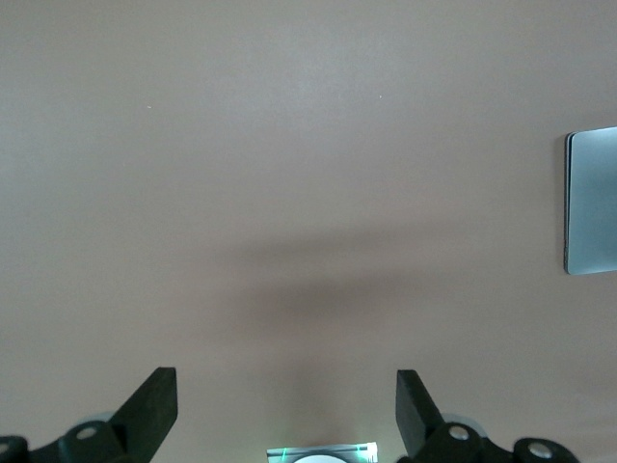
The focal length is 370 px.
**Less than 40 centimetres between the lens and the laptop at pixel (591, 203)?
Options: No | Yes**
No

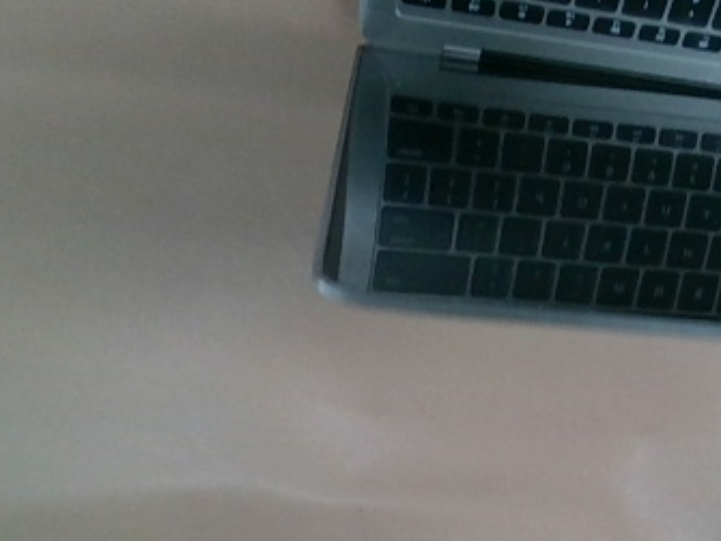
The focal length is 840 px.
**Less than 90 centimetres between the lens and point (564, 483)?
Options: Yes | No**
Yes

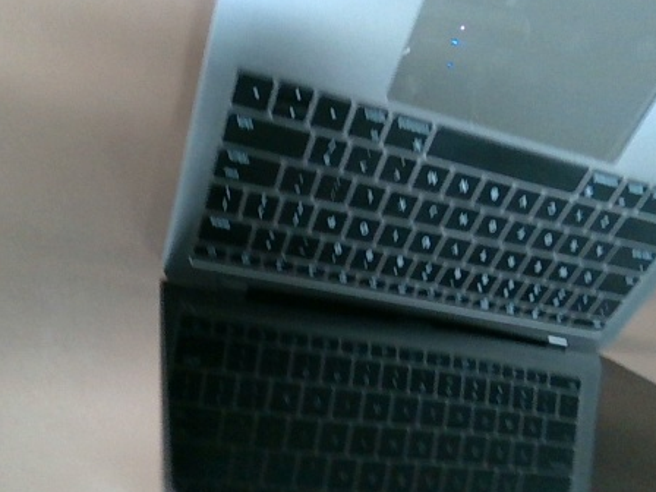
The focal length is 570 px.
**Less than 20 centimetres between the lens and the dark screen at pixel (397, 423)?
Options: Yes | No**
No

